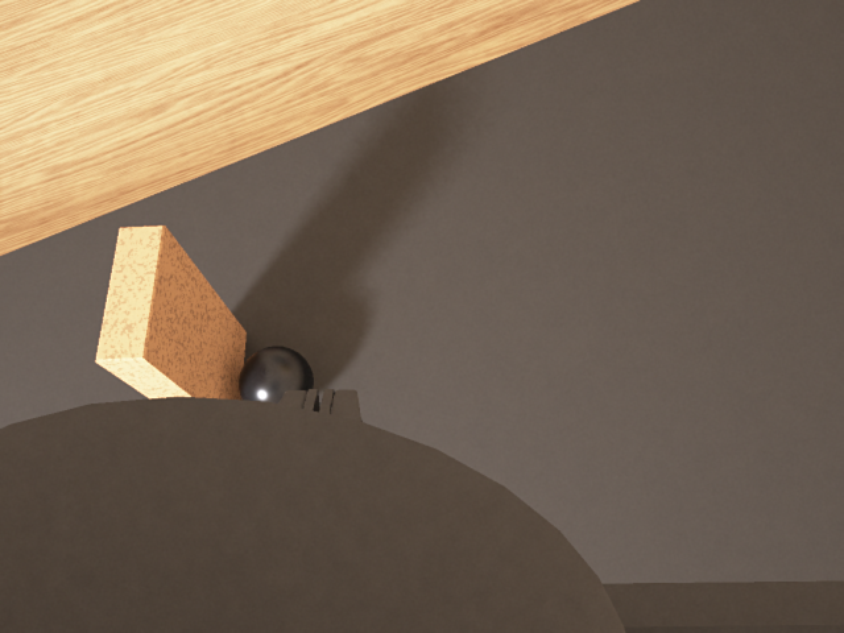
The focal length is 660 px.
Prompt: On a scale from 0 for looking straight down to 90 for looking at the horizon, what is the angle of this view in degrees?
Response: 23

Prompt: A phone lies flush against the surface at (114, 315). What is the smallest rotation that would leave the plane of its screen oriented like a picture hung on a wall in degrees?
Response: 90

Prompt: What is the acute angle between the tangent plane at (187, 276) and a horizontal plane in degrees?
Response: 90

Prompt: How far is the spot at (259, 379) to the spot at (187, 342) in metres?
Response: 0.05

